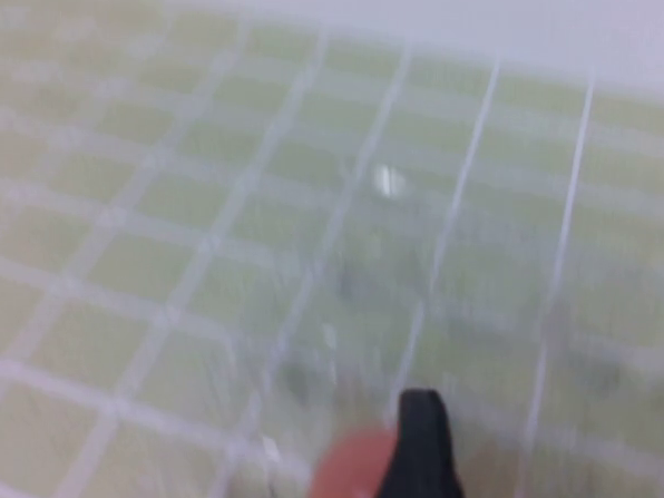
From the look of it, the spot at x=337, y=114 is 13.5 in from the camera.
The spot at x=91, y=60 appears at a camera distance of 14.4 in.
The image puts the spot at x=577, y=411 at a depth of 9.8 in.
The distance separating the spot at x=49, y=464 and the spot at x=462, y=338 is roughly 6.2 in.
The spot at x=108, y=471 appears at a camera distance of 9.1 in.
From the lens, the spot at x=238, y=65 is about 14.4 in away.
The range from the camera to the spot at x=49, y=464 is 9.2 in.
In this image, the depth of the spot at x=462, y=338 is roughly 10.5 in.
